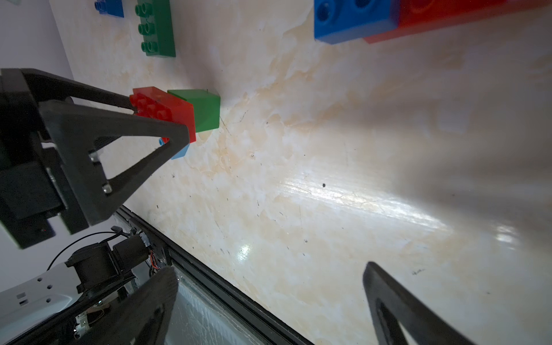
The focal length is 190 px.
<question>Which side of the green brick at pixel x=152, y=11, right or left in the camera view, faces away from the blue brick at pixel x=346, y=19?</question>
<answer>left</answer>
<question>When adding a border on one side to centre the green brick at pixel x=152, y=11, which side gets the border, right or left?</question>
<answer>left</answer>
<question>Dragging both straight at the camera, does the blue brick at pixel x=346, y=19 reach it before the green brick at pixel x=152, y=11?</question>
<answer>yes</answer>
